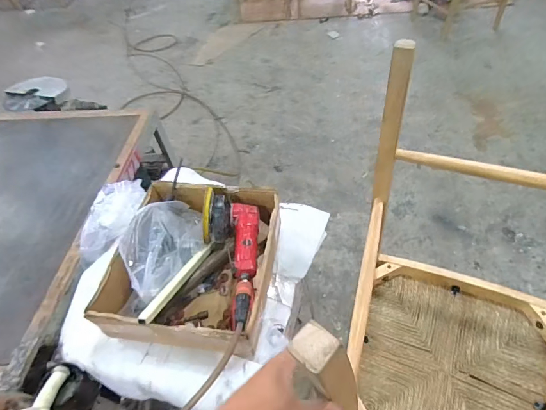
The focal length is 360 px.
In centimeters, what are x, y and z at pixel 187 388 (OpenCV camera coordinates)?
(-15.8, 34.0, 66.9)

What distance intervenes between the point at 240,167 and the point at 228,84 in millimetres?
843

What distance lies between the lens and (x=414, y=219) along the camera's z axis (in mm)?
1678

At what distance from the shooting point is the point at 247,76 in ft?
8.701

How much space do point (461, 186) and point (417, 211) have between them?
0.252m

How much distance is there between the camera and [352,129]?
2050 mm

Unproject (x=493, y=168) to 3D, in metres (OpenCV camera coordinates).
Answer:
(0.367, -0.060, 0.572)

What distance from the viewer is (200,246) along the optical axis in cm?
75.2

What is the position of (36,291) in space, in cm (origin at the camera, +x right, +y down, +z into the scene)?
(-53.5, 19.6, 83.7)

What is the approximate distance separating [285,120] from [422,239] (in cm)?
113.6

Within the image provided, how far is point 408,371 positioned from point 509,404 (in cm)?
19.4

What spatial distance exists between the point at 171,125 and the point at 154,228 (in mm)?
1773

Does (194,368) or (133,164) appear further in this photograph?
(133,164)

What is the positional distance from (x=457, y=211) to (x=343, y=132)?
0.762 metres

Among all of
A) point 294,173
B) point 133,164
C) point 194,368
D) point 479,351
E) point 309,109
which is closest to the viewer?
point 194,368

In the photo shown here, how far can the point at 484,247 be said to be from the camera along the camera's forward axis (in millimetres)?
1517

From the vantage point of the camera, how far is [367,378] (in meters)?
0.754

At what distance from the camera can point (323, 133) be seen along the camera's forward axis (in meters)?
2.121

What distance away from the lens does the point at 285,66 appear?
2698 mm

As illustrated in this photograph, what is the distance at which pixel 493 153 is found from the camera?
193.8 centimetres

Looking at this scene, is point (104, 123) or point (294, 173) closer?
point (104, 123)

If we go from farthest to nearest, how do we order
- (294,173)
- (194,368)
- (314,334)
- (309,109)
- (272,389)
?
(309,109) → (294,173) → (194,368) → (272,389) → (314,334)

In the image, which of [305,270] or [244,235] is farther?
[305,270]
